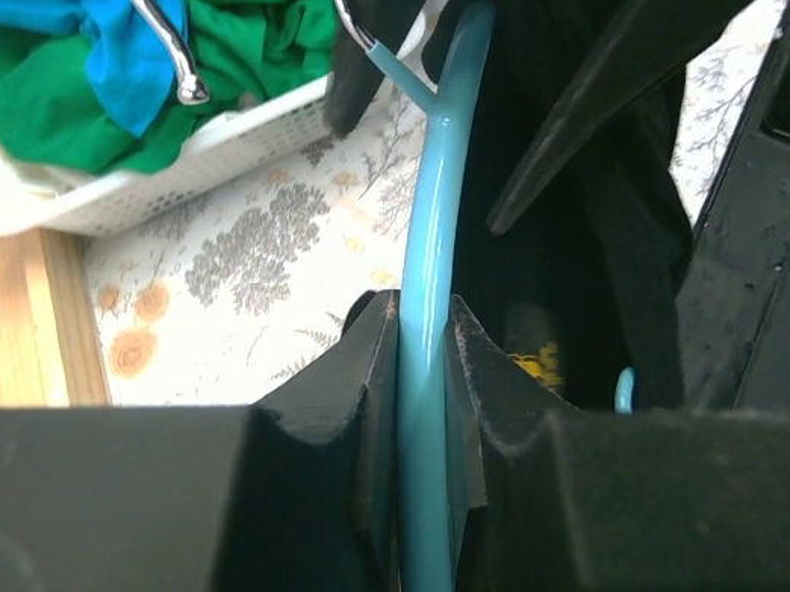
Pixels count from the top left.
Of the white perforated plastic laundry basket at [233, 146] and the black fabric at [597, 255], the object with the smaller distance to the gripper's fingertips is the black fabric.
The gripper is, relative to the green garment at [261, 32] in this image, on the right.
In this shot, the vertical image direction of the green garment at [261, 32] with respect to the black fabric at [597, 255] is up.
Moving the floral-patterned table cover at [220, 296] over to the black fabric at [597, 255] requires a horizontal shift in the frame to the right.
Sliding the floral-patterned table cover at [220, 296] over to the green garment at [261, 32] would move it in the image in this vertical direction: up.
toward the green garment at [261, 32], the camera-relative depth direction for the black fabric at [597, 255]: farther
